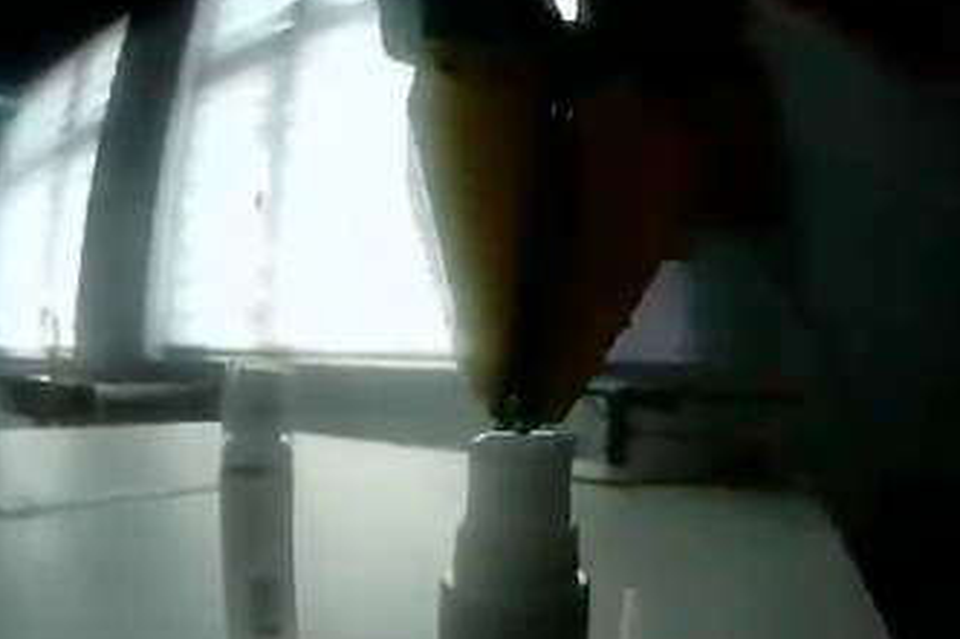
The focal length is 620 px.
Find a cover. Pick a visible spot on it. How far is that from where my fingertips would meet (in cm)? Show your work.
Where the fingertips would meet: pixel (463, 631), depth ≈ 12.4 cm
Cover: pixel (516, 597), depth ≈ 8.1 cm
Forward = object depth − fingertip depth = 8.1 − 12.4 = -4.3 cm
Right of the fingertips ≈ 0.8 cm
Down from the fingertips ≈ -2.2 cm
Straight-line distance = √(forward² + right² + down²) = √((-4.3)² + 0.8² + (-2.2)²) = 4.9 cm
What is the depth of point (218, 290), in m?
1.976
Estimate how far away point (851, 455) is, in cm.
102.2
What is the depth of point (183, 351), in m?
2.040
